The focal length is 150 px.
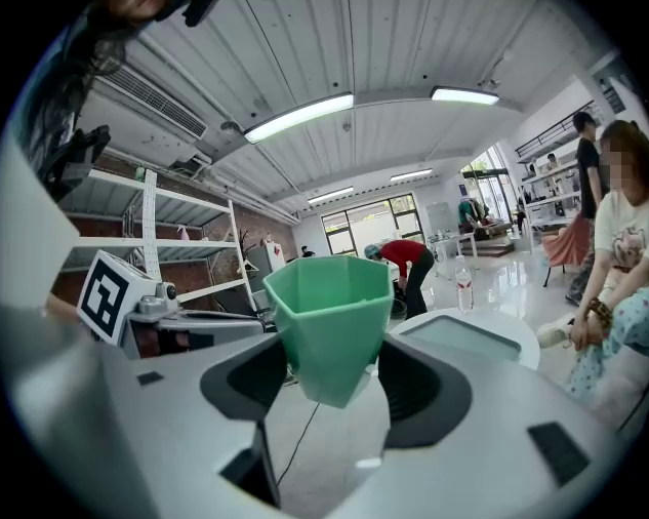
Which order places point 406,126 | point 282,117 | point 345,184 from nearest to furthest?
point 282,117, point 406,126, point 345,184

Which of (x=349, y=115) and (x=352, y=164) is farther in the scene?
(x=352, y=164)

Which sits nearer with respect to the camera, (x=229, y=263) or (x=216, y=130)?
(x=216, y=130)

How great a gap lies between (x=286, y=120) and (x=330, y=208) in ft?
11.999

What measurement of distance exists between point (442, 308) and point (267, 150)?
345.5cm

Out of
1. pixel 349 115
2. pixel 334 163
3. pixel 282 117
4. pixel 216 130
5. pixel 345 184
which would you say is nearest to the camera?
pixel 282 117

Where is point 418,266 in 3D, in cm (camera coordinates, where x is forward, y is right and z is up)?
(139.0, 93.3, -6.7)

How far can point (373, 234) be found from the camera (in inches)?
185.28

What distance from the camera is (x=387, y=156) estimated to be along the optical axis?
2943 mm

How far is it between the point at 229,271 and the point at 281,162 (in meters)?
2.088

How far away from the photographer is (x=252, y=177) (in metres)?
2.691

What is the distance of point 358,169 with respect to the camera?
3.210 metres

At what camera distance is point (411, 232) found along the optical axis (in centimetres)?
450.5

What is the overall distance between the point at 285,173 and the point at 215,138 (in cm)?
153.6

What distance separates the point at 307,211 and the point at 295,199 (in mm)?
851

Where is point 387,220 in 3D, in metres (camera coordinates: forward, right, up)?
(4.597, 1.970, 1.248)

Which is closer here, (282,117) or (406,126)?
(282,117)

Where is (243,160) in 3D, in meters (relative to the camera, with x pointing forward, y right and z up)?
(2.119, -1.330, 1.610)

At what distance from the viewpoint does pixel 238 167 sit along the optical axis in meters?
2.247

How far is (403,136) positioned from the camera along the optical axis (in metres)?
2.289

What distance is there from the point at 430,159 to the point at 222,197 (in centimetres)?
458.1

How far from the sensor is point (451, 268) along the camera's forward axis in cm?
300.7

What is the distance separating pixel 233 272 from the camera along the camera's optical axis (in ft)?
7.658
